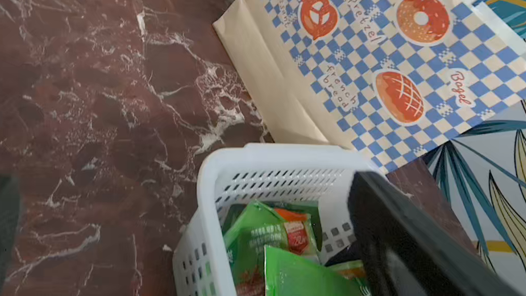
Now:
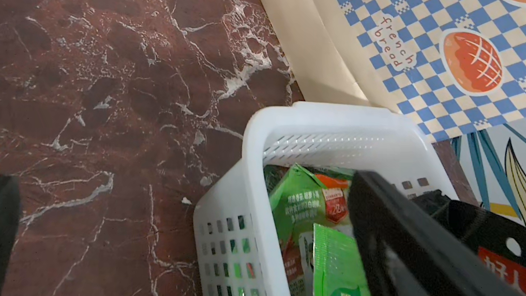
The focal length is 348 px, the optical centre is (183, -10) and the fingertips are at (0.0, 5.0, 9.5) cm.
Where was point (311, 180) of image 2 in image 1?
[271, 215]
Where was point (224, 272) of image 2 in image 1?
out of view
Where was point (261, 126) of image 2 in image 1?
[213, 165]
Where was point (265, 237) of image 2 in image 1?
[216, 256]
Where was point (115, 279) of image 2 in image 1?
out of view
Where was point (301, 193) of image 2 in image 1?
[263, 227]
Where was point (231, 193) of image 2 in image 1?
[195, 227]
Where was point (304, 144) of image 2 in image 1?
[260, 182]
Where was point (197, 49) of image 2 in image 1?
[173, 110]
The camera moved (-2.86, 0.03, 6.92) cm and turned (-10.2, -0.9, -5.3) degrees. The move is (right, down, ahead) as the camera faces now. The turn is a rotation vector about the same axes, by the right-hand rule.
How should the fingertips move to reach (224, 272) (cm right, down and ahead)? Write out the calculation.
Match in image 1: out of view, so can't triangulate
Estimated depth ≈ 21.3 cm
Right of the camera ≈ 2.5 cm
Down from the camera ≈ 16.2 cm
From the fingertips = (right, down, depth) - fingertips = (2.5, 16.2, 21.3) - (0.0, 5.0, 9.5) = (2.5, 11.2, 11.8) cm
Would closing now pinch that exact spot? no
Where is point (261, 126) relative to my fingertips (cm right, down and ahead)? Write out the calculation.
Match in image 1: (213, 165)
Lens distortion: small
Corrected for the turn = (213, 165) rotated by (10.2, 0.9, 5.3) degrees = (204, 95)
Shift in x = 204 - 261 = -57 px
Pixels from centre = 204 - 183 = 21 px
Depth = (focal length · move right - pixels from centre · move ahead) / shift = (348 · (-2.86) - 21 · 6.92) / (-57) = (-995.28 - 145.32) / (-57) = -1140.6 / (-57) = 20.0 cm
Right of the camera ≈ 4.5 cm
Down from the camera ≈ 7.3 cm
From the fingertips = (right, down, depth) - fingertips = (4.5, 7.3, 20.0) - (0.0, 5.0, 9.5) = (4.5, 2.3, 10.5) cm
Would closing now pinch that exact spot? no
